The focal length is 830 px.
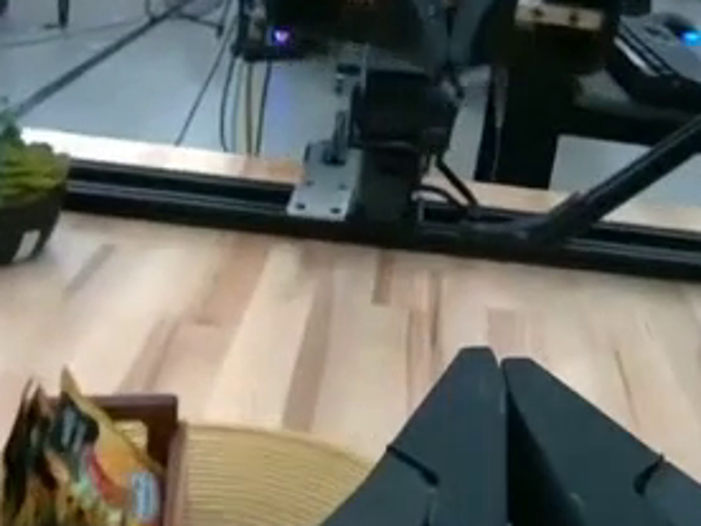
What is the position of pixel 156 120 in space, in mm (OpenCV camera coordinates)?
(-802, -596, 3523)

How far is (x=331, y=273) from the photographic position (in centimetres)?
66.5

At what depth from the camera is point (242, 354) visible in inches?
21.79

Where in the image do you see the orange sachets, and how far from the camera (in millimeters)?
[72,473], 331 millimeters

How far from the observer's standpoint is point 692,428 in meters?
0.515

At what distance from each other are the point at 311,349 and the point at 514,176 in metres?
0.521

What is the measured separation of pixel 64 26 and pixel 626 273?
4526mm

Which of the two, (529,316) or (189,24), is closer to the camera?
(529,316)

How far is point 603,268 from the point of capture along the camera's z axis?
2.307 feet

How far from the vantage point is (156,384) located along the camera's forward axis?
0.519m

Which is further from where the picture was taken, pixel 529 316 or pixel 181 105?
pixel 181 105

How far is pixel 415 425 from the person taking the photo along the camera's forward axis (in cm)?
8.3

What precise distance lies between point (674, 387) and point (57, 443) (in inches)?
15.96

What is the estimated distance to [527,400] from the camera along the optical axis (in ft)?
0.291

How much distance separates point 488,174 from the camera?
100.7cm

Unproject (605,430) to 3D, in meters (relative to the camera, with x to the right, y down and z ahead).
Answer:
(0.025, 0.017, 0.080)

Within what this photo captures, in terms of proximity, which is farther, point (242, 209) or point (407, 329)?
point (242, 209)

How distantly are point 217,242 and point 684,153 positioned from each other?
15.36 inches
